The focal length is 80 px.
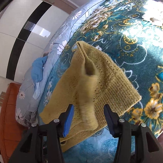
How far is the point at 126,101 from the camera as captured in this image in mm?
123

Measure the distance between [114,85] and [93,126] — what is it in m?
0.10

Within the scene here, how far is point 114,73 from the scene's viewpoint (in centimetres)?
15.1

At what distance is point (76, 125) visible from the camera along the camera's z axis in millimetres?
183

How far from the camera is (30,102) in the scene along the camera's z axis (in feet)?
2.27

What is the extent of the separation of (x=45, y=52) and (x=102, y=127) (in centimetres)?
82.2

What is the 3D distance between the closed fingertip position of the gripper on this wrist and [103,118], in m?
0.06

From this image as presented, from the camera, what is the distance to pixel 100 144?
5.83 inches

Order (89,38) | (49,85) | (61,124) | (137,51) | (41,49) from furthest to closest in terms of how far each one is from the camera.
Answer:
1. (41,49)
2. (49,85)
3. (89,38)
4. (137,51)
5. (61,124)

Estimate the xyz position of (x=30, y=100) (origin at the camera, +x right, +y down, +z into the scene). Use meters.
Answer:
(-0.568, 0.197, 0.704)

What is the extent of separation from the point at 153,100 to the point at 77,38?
1.575 ft

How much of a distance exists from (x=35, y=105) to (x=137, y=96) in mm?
824

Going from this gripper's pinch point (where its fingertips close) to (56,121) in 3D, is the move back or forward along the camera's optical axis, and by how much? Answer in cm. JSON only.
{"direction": "back", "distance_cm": 5.2}

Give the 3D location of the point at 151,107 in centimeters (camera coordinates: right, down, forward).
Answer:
(13.6, 5.0, 9.8)

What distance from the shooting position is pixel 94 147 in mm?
154

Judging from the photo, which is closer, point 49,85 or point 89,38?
point 89,38

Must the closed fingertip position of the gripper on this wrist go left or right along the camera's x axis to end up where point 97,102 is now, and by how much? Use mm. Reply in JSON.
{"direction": "right", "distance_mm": 25}

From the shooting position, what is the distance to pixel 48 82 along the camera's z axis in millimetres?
577

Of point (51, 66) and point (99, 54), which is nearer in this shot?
point (99, 54)

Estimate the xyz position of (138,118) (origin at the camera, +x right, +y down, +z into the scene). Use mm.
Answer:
(115, 74, 111)

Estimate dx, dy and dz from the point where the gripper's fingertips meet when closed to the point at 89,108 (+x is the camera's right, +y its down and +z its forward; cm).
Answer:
(0.6, 1.7, 4.2)

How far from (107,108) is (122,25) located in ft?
0.95

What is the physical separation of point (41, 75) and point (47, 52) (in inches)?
11.26

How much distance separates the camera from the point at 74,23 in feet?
1.48

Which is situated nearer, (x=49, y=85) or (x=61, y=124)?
(x=61, y=124)

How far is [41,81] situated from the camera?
0.61 meters

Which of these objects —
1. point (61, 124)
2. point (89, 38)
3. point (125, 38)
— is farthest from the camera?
point (89, 38)
